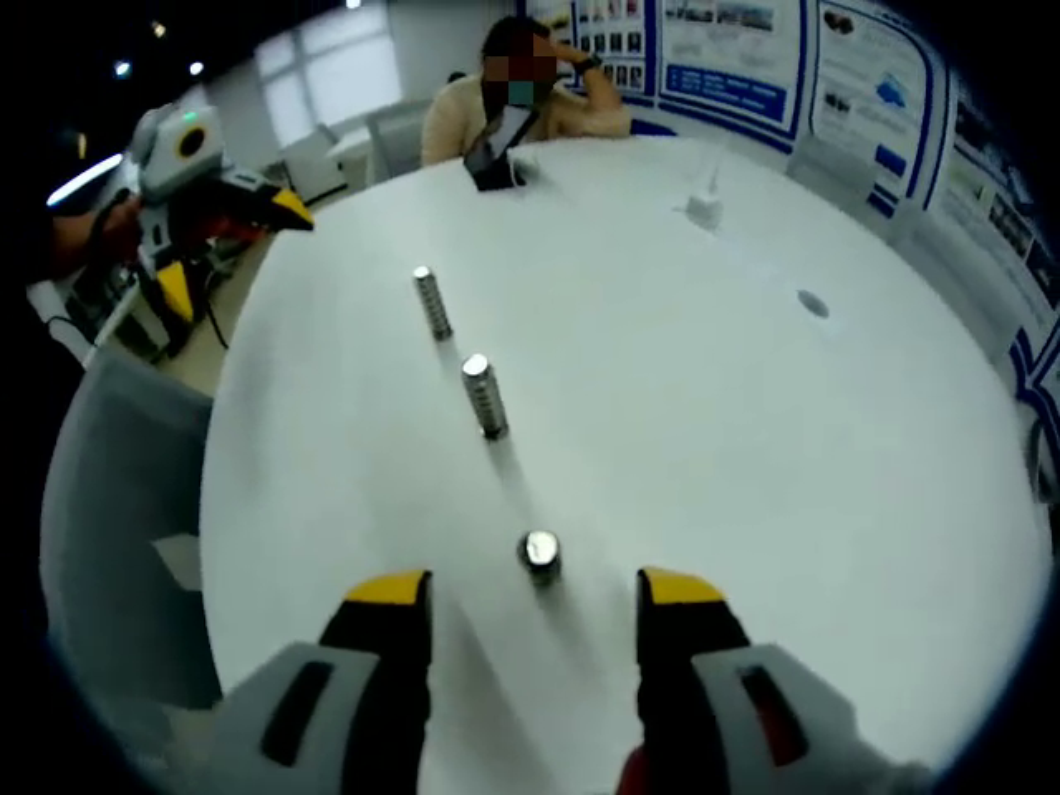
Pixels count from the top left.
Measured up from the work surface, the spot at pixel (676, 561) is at 0.0 inches.
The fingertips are 1.3 inches off the work surface.
